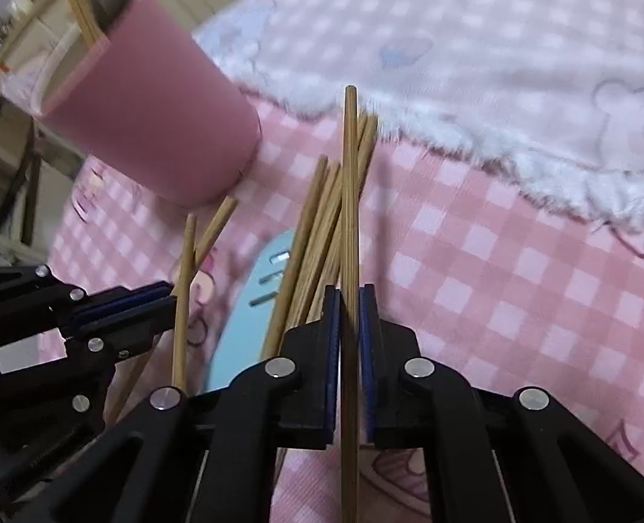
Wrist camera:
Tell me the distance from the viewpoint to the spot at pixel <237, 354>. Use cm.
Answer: 16.9
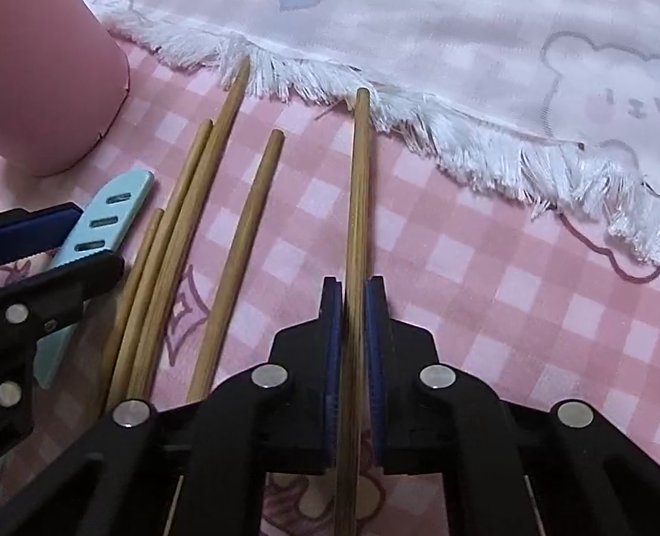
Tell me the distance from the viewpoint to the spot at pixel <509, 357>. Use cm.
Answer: 12.8
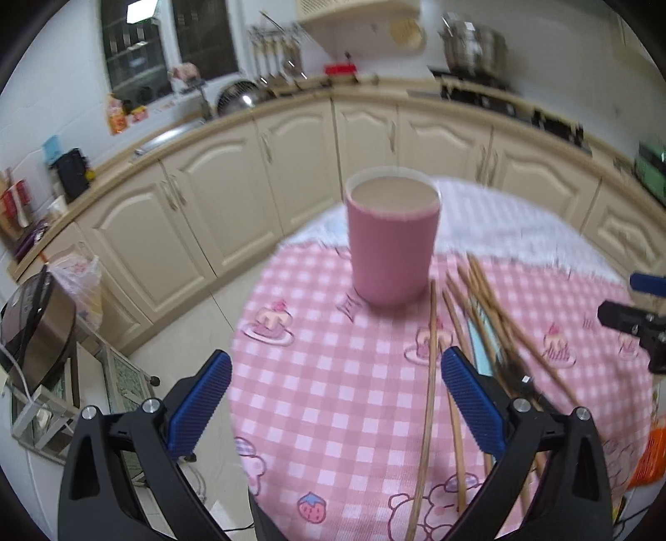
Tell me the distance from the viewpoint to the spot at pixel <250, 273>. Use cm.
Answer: 132.6
